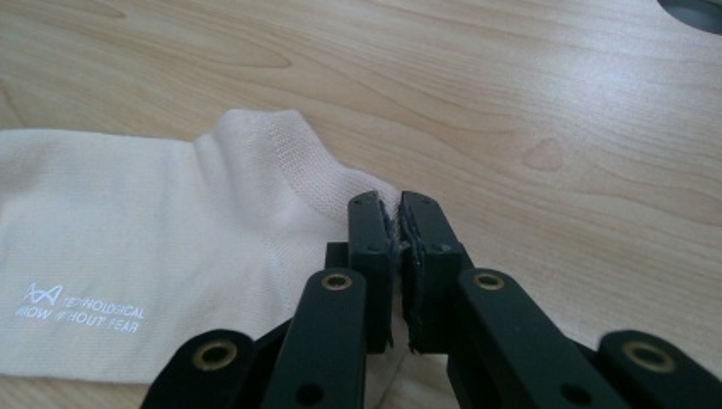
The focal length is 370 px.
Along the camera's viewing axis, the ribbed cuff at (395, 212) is 9.6 cm out.
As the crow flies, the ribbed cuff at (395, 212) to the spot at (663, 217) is 8.3 cm.
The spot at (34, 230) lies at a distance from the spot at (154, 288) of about 5.4 cm.
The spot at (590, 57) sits 14.2 cm from the camera.
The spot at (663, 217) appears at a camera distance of 11.0 cm.
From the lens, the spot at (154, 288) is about 11.4 cm away.
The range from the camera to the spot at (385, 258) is 7.5 cm.
